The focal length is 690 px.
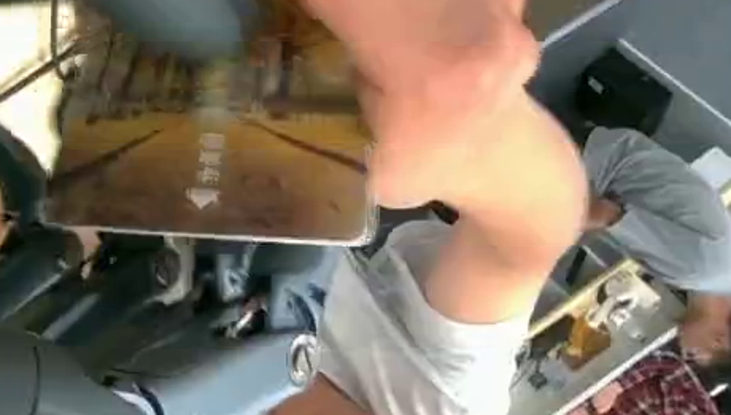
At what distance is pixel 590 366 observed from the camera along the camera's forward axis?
303.2 cm

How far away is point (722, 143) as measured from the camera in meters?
3.022

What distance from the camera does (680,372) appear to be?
309.3 cm

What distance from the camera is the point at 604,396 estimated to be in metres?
3.082

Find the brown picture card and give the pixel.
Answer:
[223,153]

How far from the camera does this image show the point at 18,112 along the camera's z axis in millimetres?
466

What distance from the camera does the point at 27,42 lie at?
1.426 ft

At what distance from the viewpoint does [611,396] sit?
3.079 metres

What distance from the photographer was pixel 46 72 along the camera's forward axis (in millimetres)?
454
